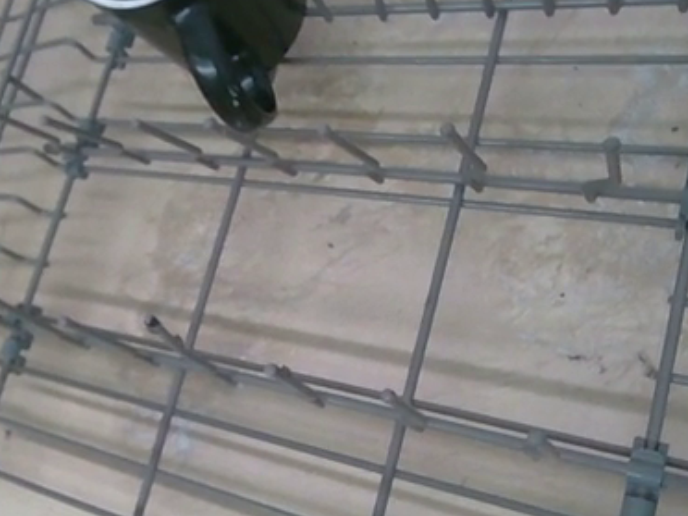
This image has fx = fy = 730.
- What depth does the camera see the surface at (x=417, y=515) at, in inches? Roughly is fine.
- Around 12in.
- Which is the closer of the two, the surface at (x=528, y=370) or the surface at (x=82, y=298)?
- It looks like the surface at (x=528, y=370) is nearer.
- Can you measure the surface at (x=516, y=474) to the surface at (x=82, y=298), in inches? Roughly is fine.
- It's about 10in.
